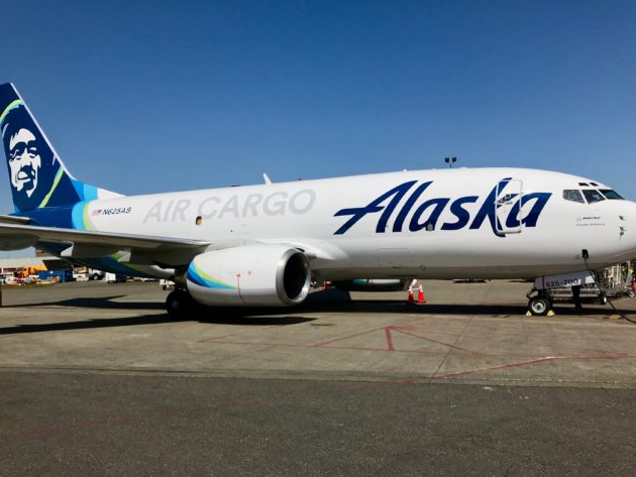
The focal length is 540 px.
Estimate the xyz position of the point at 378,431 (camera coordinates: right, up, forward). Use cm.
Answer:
(53, -169, 471)

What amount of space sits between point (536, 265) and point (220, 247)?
8383 millimetres

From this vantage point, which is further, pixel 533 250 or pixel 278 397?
pixel 533 250

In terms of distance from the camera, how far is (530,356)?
313 inches

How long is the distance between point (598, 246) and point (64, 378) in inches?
433

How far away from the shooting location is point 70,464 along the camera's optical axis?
405 centimetres

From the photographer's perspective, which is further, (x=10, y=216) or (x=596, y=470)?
(x=10, y=216)

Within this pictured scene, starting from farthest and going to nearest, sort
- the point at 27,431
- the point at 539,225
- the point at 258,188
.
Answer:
the point at 258,188
the point at 539,225
the point at 27,431

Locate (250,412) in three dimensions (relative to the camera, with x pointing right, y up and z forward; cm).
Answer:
(-67, -174, 537)

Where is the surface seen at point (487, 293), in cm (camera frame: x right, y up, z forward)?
(712, -234, 2275)

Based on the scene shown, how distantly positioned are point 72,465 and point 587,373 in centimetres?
591

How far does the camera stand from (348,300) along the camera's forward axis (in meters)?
19.8

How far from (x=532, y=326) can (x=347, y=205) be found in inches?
220

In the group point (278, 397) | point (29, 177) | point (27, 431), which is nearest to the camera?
point (27, 431)

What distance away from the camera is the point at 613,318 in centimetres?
1265

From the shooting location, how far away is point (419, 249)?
13.6 metres

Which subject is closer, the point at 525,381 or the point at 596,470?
the point at 596,470

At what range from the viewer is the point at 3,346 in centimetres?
1032

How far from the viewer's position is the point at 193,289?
43.9 ft

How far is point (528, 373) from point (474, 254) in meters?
6.59

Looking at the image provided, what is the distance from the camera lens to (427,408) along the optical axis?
536cm

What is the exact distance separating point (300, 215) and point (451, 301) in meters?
7.12

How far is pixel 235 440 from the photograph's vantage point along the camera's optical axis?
15.0 feet
